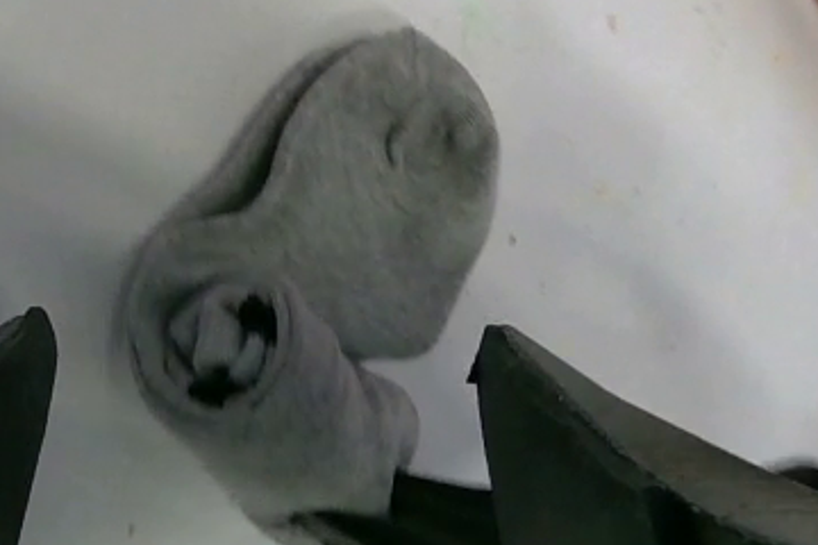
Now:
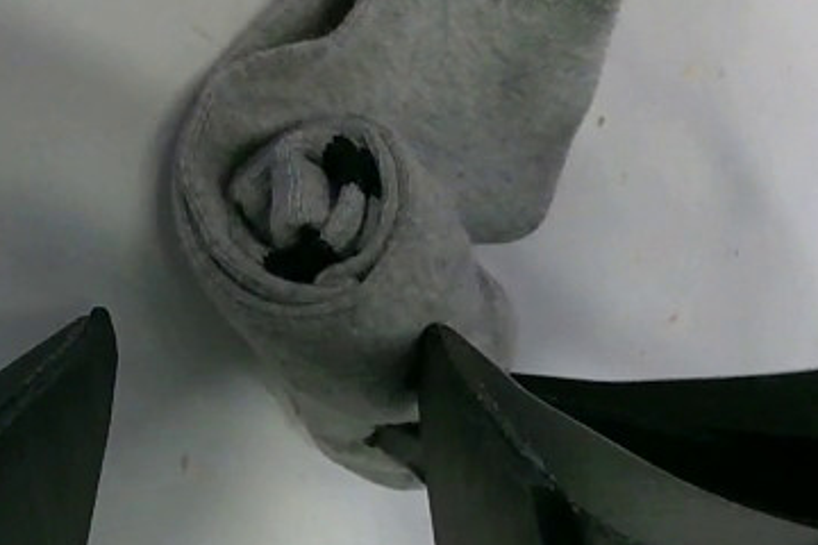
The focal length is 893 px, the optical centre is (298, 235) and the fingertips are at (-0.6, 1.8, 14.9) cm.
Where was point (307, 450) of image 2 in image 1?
[243, 525]
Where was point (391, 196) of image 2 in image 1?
[282, 346]
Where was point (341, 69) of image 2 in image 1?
[261, 229]
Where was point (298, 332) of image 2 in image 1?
[212, 441]
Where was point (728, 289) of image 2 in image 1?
[666, 381]
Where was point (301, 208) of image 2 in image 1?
[216, 351]
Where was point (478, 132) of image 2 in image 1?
[382, 271]
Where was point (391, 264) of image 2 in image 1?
[278, 398]
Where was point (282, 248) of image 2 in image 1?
[202, 379]
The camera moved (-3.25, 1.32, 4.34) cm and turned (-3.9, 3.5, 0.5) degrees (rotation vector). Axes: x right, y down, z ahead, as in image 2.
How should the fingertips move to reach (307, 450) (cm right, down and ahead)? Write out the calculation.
Same point in image 1: (243, 525)
Lens distortion: small
Without the rotation = (243, 525) rotated by (3.9, -3.5, -0.5) degrees = (192, 461)
Parallax in x = 192 - 307 = -115 px
Pixels from centre = 192 - 298 = -106 px
Depth = (focal length × move right - pixels from centre × move ahead) / parallax = (893 × (-3.25) - (-106) × 4.34) / (-115) = (-2902.25 - (-460.04)) / (-115) = -2442.21 / (-115) = 21.2 cm
Right of the camera = (x - centre x) × depth / focal length = (307 - 298) × 21.2 / 893 = 0.2 cm
Down from the camera = (y - centre y) × depth / focal length = (450 - 235) × 21.2 / 893 = 5.1 cm
From the fingertips = (right, down, depth) - fingertips = (0.2, 5.1, 21.2) - (-0.6, 1.8, 14.9) = (0.8, 3.3, 6.3) cm
Between the fingers? no
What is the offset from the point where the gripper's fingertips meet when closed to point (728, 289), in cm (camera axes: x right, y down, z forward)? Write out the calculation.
Same point in image 1: (666, 381)
Lens distortion: small
Without the rotation = (666, 381) rotated by (3.9, -3.5, -0.5) degrees = (602, 314)
Parallax in x = 602 - 728 = -126 px
Pixels from centre = 602 - 298 = 304 px
Depth = (focal length × move right - pixels from centre × move ahead) / parallax = (893 × (-3.25) - 304 × 4.34) / (-126) = (-2902.25 - 1319.36) / (-126) = -4221.61 / (-126) = 33.5 cm
Right of the camera ≈ 16.3 cm
Down from the camera ≈ 2.1 cm
From the fingertips = (right, down, depth) - fingertips = (16.3, 2.1, 33.5) - (-0.6, 1.8, 14.9) = (16.9, 0.3, 18.6) cm
Between the fingers? no
